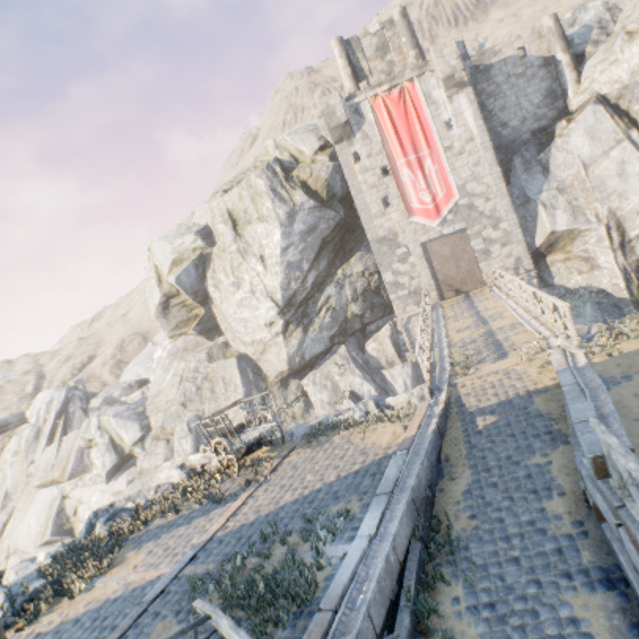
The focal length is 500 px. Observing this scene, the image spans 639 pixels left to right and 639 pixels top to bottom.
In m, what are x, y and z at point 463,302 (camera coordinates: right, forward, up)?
(8.23, 28.40, 0.98)

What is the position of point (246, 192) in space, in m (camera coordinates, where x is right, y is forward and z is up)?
(-5.18, 35.88, 9.10)

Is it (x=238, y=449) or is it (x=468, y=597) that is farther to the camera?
(x=238, y=449)

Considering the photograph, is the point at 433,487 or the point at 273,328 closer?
the point at 433,487

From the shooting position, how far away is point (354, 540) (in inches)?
330

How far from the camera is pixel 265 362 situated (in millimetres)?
36011

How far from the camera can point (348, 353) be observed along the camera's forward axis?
112 feet

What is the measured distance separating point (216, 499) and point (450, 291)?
23.3 meters

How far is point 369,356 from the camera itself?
3423 centimetres

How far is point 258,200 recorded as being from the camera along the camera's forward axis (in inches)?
1383

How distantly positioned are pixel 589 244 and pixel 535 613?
86.5 ft

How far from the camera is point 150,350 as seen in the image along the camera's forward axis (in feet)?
169

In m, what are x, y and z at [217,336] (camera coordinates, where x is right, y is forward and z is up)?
(-7.93, 39.93, -1.23)

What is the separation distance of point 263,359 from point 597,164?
2461 centimetres

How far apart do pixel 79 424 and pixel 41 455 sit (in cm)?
350

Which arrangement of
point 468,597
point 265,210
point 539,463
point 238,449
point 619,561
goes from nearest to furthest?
point 619,561 < point 468,597 < point 539,463 < point 238,449 < point 265,210

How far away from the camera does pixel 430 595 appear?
851 cm

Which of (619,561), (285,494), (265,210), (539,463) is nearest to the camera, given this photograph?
(619,561)

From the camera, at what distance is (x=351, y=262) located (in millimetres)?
34426

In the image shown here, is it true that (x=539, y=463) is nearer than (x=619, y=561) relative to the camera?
No

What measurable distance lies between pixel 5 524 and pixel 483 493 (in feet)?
130

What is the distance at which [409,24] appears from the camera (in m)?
34.3

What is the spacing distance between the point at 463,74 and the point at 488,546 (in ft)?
92.9
